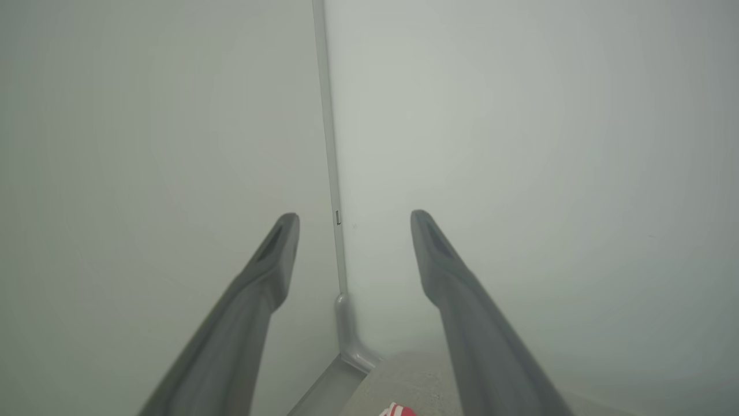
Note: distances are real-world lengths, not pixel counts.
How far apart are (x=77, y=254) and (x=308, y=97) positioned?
17.23 inches

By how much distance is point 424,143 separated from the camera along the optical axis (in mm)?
539

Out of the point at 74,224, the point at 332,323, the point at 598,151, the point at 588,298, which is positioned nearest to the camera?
the point at 74,224

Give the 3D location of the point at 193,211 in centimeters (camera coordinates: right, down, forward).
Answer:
(-25.8, 1.9, 41.6)

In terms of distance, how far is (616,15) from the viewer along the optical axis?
1.143 feet

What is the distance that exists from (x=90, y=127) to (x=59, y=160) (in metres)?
0.046

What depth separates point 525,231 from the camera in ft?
1.565

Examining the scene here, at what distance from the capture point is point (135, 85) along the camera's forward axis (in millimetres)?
335

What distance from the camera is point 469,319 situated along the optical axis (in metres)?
0.063

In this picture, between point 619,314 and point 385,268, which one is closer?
point 619,314

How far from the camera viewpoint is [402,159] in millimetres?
571

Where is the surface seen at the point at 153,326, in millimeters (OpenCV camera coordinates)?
(-297, 178, 382)

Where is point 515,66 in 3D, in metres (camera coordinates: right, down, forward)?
(0.227, -0.202, 0.426)

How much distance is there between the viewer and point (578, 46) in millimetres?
378

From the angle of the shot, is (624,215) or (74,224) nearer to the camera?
(74,224)

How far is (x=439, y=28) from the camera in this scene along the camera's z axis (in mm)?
474

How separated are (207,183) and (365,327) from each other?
1.810ft

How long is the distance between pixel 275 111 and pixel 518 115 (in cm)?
41.4

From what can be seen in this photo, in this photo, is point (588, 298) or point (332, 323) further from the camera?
point (332, 323)

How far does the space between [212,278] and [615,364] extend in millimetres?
674

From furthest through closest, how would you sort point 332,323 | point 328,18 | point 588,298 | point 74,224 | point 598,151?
1. point 332,323
2. point 328,18
3. point 588,298
4. point 598,151
5. point 74,224

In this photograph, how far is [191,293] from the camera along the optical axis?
417 mm

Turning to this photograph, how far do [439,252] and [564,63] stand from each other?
0.457 m
